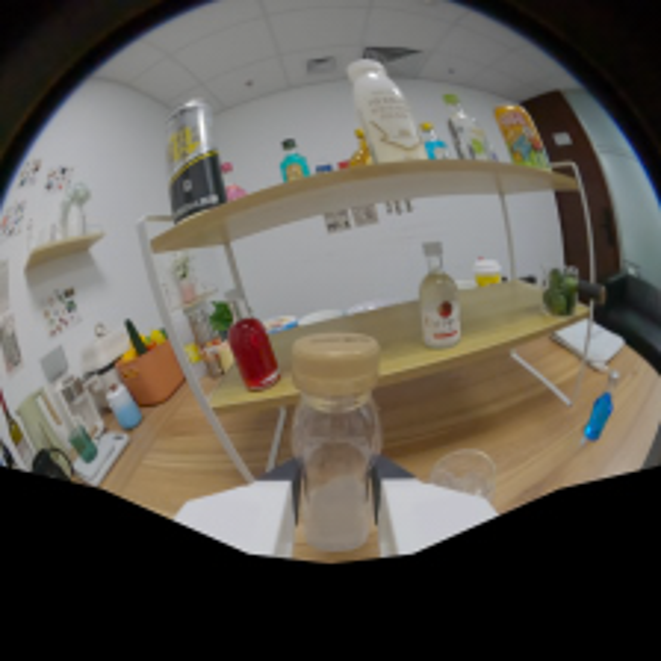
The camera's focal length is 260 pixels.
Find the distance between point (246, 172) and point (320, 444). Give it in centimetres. 221.3 cm
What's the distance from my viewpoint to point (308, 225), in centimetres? 187.6 cm
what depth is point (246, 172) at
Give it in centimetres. 172.0 cm
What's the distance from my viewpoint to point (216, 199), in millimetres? 186 mm
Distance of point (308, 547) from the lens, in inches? 8.1 in
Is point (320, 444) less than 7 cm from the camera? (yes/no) no
